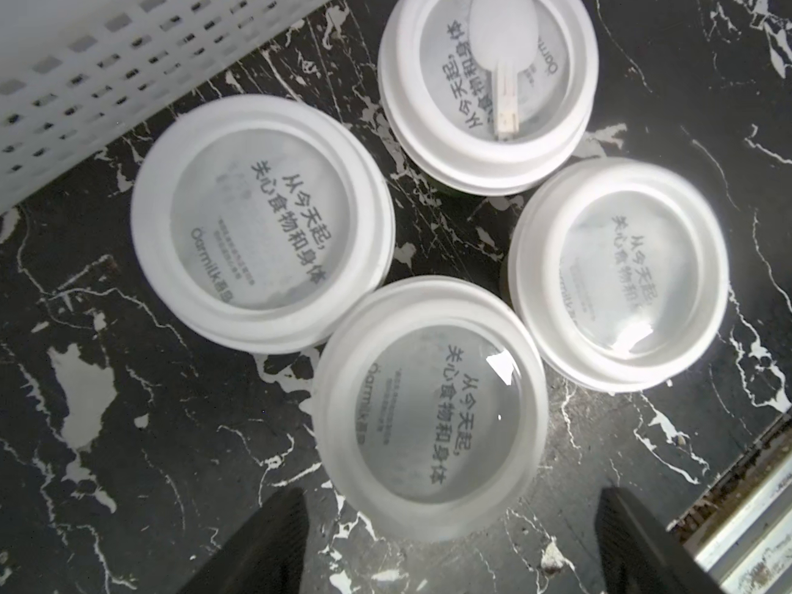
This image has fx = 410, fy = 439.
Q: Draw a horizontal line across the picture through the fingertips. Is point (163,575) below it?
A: Yes.
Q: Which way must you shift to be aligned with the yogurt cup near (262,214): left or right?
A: Left.
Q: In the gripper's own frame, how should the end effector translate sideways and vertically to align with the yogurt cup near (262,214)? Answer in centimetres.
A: Move 5.7 cm to the left and 4.9 cm up.
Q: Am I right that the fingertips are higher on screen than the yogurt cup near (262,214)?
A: No.
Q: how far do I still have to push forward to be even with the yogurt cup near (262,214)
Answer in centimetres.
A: 5.5 cm from the fingertips.
